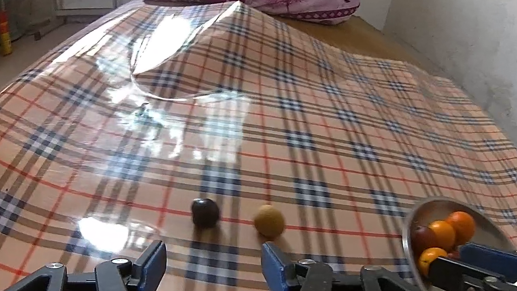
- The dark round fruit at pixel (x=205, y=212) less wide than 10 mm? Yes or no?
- No
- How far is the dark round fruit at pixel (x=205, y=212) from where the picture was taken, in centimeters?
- 25.3 cm
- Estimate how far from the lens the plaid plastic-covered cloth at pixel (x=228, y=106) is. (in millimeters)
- 425 mm
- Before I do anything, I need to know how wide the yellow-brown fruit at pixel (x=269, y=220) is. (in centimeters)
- 2.7 cm
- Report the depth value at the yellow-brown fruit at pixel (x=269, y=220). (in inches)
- 9.9 in
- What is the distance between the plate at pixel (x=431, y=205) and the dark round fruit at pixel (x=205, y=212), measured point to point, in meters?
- 0.264 m
